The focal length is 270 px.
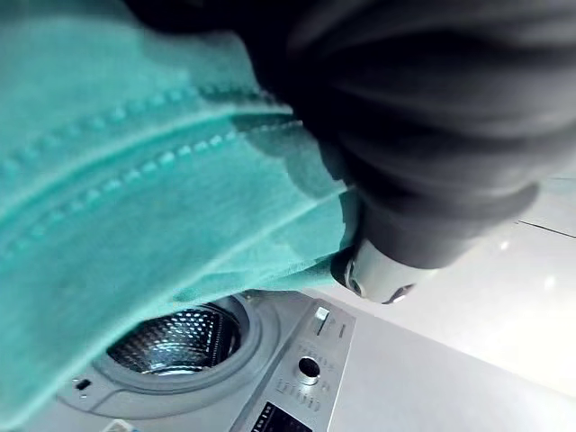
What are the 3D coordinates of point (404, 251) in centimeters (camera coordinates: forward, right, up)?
(7.4, 2.9, -0.7)

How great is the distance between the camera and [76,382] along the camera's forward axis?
16.74 inches

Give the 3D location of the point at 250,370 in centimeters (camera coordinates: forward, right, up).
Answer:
(51.2, -8.7, -27.4)

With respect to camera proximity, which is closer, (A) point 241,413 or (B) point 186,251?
(B) point 186,251

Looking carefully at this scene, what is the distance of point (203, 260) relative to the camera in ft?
0.207

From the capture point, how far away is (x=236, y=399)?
45.7 centimetres

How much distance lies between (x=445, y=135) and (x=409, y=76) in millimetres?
14

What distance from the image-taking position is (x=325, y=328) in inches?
25.69

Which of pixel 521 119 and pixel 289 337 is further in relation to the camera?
pixel 289 337

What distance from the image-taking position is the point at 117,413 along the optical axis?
1.303 feet

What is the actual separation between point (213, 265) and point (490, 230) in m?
0.066

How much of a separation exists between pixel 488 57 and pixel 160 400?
0.551 m

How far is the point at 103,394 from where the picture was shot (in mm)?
418

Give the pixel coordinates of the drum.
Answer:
(175, 337)

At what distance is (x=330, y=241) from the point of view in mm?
83

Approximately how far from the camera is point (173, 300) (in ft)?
0.218

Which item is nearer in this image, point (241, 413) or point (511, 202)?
point (511, 202)

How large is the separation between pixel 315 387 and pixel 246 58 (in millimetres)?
566
